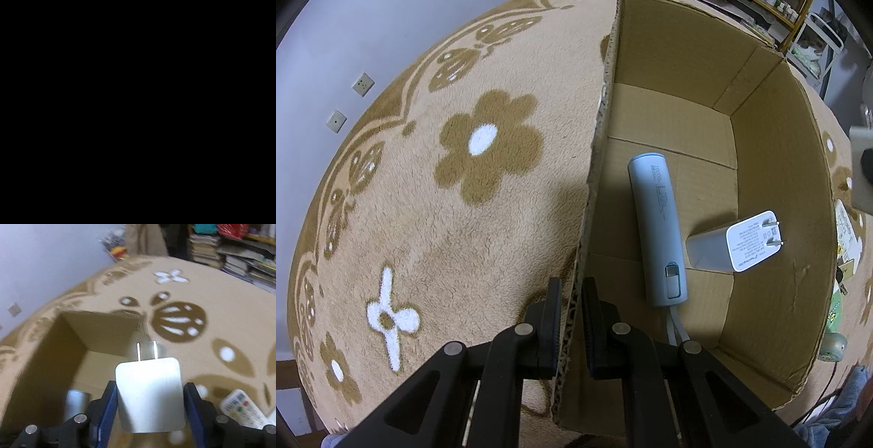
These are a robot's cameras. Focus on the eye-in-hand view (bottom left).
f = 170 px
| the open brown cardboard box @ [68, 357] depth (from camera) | 28.1 centimeters |
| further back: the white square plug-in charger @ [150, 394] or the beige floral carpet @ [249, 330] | the beige floral carpet |
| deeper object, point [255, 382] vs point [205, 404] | point [255, 382] |
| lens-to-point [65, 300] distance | 52.9 centimeters |
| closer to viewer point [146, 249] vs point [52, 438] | point [52, 438] |
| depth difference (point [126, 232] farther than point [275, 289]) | 31.9 centimeters |
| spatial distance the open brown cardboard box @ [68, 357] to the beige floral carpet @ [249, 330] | 34.0 centimeters |
